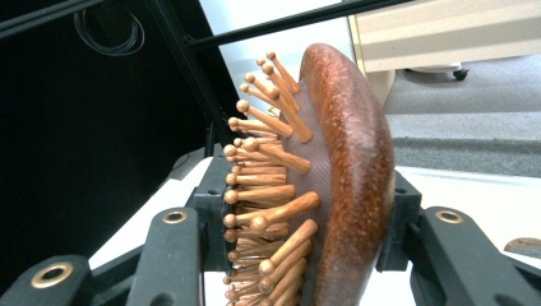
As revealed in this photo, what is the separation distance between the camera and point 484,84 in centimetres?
141.6

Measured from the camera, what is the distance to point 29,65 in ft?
3.24

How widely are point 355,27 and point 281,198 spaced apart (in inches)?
49.66

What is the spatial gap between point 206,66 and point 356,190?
140.8 centimetres

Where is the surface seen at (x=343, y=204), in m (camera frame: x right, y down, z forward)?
(0.017, 0.012, 0.064)

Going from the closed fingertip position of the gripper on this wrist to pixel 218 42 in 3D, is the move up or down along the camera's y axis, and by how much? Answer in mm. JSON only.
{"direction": "up", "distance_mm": 488}

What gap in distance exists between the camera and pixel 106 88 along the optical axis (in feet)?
3.96

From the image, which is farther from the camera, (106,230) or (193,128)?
(193,128)

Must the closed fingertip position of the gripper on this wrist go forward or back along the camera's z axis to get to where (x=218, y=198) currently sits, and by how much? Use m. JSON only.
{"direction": "back", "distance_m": 0.030}

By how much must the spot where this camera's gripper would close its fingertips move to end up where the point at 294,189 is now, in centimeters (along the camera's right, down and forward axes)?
(-0.1, 0.3, -2.2)

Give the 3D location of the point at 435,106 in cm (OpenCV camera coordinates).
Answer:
(85.7, -24.2, 141.4)

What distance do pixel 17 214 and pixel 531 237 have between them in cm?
138.3

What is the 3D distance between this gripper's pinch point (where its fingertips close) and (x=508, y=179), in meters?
1.20

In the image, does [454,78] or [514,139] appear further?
[454,78]

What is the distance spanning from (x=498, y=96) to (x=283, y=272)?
66.16 inches

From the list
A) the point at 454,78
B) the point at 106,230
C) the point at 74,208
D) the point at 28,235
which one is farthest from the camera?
the point at 454,78

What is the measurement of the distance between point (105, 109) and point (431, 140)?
1.46 meters

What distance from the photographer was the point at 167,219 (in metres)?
0.07

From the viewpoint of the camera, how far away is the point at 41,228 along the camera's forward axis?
1.06 m

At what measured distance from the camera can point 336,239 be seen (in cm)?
6.4

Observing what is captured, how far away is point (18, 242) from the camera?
1004 millimetres

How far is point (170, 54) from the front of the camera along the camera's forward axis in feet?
4.55

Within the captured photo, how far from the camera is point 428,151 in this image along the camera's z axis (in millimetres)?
1203

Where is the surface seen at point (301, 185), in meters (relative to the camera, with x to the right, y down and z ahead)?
(0.010, 0.010, 0.087)

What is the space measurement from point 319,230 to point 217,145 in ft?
4.99

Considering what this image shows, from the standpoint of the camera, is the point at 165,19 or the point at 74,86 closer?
the point at 74,86

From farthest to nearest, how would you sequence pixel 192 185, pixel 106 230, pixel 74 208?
pixel 106 230 → pixel 74 208 → pixel 192 185
